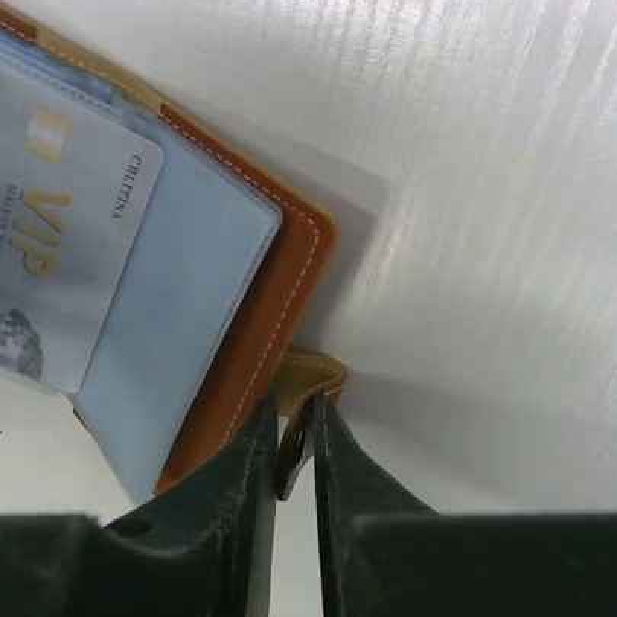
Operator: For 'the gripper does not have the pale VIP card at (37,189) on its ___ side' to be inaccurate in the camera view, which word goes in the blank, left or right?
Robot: left
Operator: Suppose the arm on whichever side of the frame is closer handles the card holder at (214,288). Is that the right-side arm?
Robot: no
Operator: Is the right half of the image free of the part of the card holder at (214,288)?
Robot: yes
